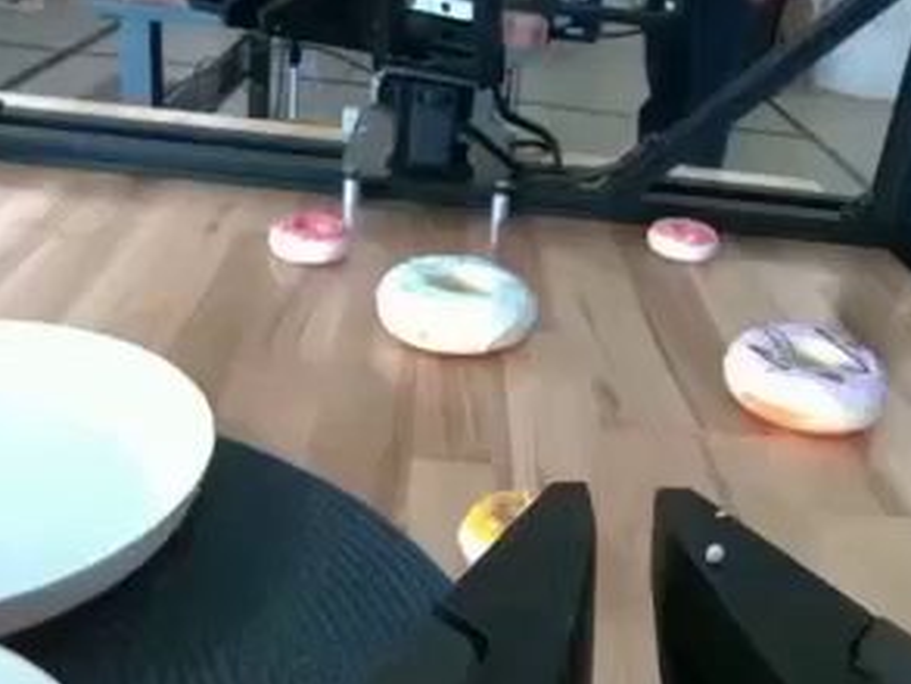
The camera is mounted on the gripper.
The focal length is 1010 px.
<question>Suppose I flip the picture like a mirror. Where does the small donut at (309, 234) land relative to the pale glazed donut at (806, 380): right or left?
1: left 2: right</question>
<answer>2: right</answer>
<question>Would cropping away the left half of this picture keep the pale glazed donut at (806, 380) in view?
1: no 2: yes</question>
<answer>2: yes</answer>
<question>Cropping away the upper part of the picture bit by bit, which of the small donut at (309, 234) or the pale glazed donut at (806, 380) is the last to remain?
1: the pale glazed donut 2: the small donut</question>
<answer>1: the pale glazed donut</answer>
<question>If you stood in front of the camera, facing it, which way, left or right, would you turn your head to look straight at the small donut at (309, 234)?
1: left 2: right</question>
<answer>2: right</answer>
<question>If the image were displayed upside down on a monitor, which of the small donut at (309, 234) or the pale glazed donut at (806, 380) would a viewer see further up the screen?
1: the pale glazed donut 2: the small donut</question>
<answer>1: the pale glazed donut</answer>
